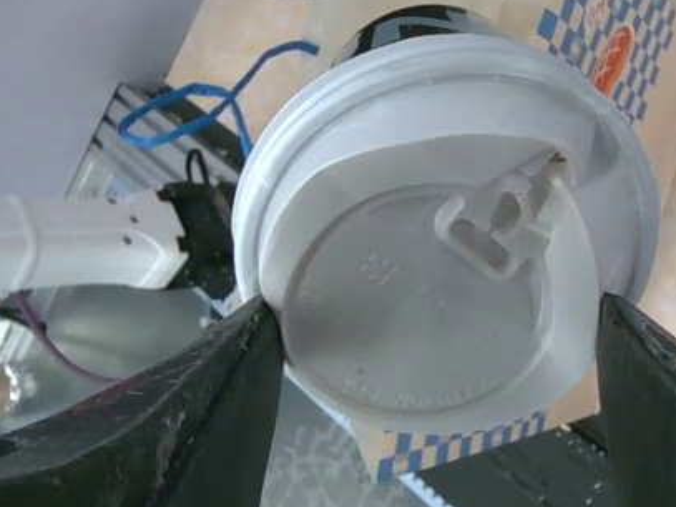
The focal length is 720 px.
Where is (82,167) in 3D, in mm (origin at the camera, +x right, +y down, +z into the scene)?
(-296, -103, 902)

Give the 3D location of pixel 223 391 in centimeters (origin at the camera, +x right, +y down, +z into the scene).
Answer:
(-1.5, 1.9, 10.5)

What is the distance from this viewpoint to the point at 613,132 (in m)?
0.129

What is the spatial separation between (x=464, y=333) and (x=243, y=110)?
0.658 m

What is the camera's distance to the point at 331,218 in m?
0.130

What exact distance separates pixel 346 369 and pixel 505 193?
0.162 ft

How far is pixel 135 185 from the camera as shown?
849 millimetres

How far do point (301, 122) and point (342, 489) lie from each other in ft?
1.906

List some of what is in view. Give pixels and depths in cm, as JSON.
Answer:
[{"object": "white sip lid", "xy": [447, 256], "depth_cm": 13.5}]

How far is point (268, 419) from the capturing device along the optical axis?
0.429 ft

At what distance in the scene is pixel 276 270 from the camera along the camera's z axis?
0.445ft

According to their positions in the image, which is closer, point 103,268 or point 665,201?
point 665,201

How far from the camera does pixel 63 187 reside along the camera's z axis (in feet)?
2.978

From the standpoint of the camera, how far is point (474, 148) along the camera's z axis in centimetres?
12.3

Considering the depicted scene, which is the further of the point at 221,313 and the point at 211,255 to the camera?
the point at 221,313

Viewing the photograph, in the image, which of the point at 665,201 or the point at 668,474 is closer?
the point at 668,474

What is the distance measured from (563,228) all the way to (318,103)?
0.051 metres

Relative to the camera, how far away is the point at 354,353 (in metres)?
0.147
